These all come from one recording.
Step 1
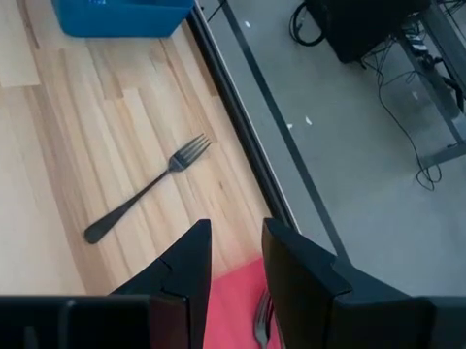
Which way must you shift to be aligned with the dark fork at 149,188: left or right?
Left
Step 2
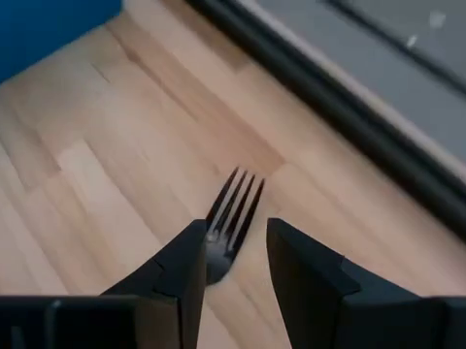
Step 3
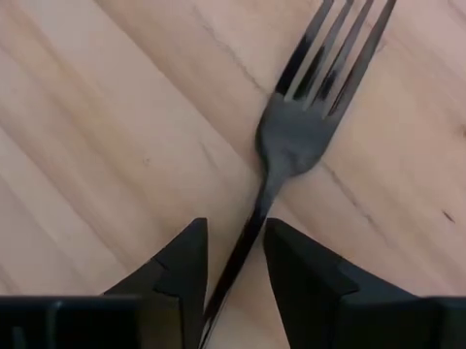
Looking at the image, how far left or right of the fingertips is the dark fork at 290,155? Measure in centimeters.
1.4 centimeters right
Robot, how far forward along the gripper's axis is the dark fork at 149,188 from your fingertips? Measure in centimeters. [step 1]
27.0 centimeters
